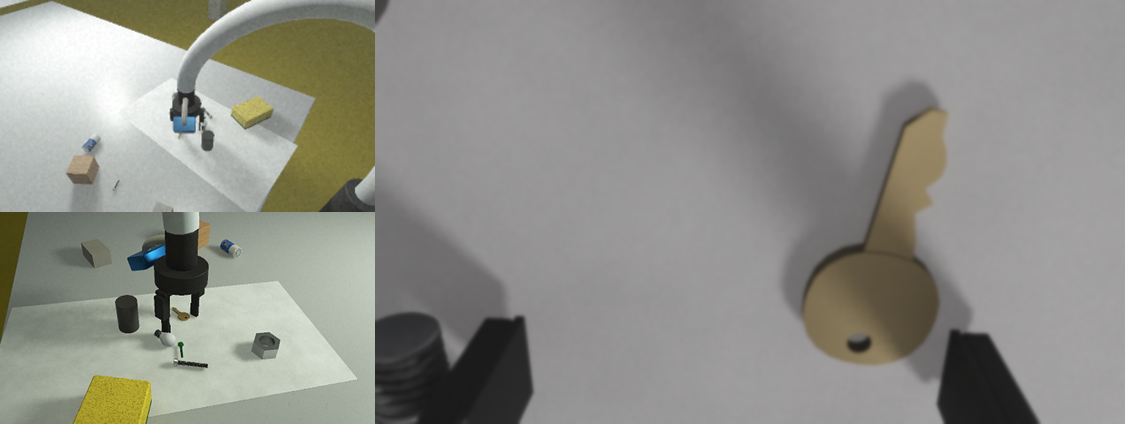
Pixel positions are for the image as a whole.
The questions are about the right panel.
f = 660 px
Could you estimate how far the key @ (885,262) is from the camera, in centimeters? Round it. It's roughly 10 cm from the lens.
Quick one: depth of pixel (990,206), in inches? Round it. 4 in, roughly.
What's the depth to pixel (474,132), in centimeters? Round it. About 9 cm.
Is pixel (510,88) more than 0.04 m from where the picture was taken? yes
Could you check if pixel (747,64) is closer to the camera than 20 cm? yes
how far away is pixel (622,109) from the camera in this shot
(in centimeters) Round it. Roughly 9 cm.
